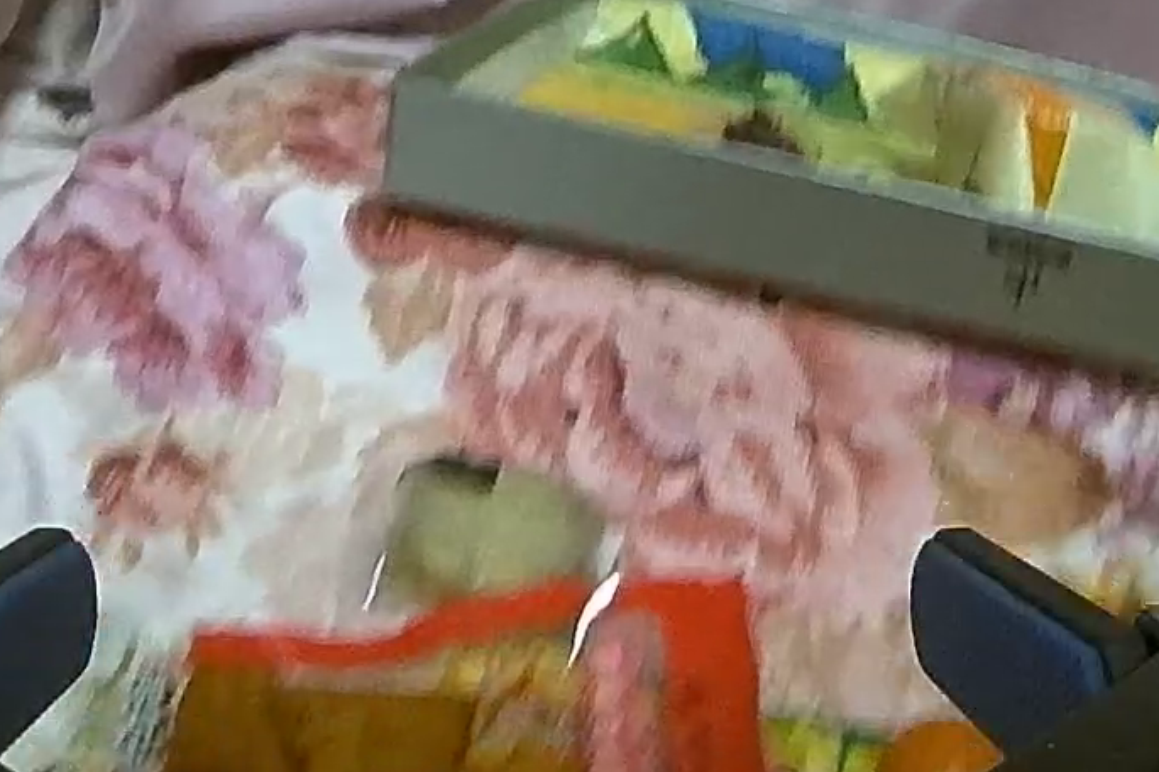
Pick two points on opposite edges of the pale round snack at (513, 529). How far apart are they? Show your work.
True size ~ 5.4 cm
Opposite edges: (393, 529), (601, 529)
Size in the image = 601 - 393 = 208 px
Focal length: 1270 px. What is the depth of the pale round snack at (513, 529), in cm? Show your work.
Distance from the camera = focal length * true size / size in the image = 1270 * 5.4 / 208 = 33.0 cm
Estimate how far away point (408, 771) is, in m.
0.241
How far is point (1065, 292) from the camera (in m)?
0.310
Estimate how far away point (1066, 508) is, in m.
0.335
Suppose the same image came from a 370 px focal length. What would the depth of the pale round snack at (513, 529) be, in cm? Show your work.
Distance from the camera = focal length * true size / size in the image = 370 * 5.4 / 208 = 9.6 cm
